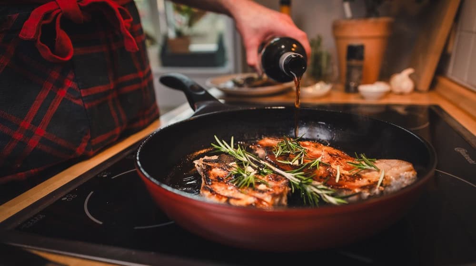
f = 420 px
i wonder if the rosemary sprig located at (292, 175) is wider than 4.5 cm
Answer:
no
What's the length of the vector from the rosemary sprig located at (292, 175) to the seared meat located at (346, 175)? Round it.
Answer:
~6 cm
